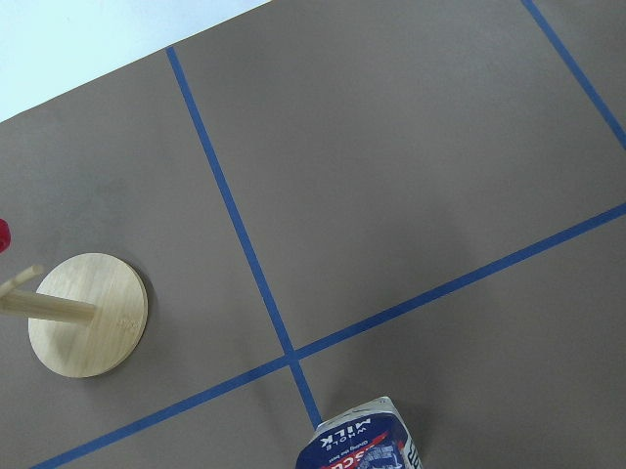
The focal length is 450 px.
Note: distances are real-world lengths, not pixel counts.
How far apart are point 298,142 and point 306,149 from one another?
1.3cm

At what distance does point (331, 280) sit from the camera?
18.14 inches

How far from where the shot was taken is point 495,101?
488 millimetres

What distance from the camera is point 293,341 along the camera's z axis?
45.0cm

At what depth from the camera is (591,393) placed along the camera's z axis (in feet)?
1.34

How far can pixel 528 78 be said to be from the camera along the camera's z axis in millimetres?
490

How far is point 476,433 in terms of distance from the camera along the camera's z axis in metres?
0.41

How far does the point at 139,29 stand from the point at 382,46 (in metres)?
0.31

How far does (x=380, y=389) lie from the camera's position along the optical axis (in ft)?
1.41

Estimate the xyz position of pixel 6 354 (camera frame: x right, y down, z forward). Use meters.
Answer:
(-0.326, 0.124, 0.481)

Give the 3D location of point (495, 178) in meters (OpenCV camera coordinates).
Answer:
(0.187, -0.061, 0.467)

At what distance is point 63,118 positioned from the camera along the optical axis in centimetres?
54.6

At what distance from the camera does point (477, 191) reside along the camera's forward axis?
46.6 cm

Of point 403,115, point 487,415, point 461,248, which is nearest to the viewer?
point 487,415

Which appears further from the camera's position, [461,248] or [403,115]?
[403,115]

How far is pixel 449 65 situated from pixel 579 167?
17.4 cm

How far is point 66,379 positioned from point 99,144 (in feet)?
0.86

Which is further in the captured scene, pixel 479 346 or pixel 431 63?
pixel 431 63

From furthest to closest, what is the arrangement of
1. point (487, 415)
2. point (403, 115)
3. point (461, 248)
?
point (403, 115), point (461, 248), point (487, 415)

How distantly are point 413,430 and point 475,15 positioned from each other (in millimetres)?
452

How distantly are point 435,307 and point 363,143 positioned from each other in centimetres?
18.9

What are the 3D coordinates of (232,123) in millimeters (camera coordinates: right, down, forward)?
(-92, -130, 518)

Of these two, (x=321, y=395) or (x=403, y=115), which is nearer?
(x=321, y=395)
